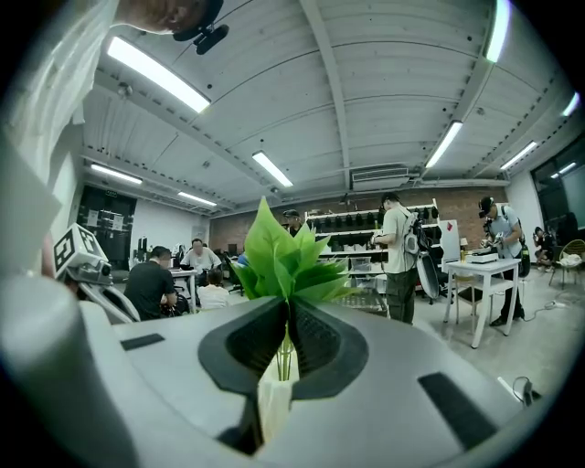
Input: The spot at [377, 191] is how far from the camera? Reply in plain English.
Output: The spot at [377, 191] sits about 3.16 meters away.
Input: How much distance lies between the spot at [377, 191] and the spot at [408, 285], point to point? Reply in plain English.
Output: 2.81 meters
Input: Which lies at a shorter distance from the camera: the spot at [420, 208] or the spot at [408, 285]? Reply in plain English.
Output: the spot at [408, 285]
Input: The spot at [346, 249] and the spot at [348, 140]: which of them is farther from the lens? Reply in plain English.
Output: Probably the spot at [346, 249].
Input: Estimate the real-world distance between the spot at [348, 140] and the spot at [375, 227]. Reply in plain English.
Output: Approximately 1.85 meters.
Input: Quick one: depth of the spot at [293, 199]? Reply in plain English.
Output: Roughly 4.04 meters from the viewpoint.
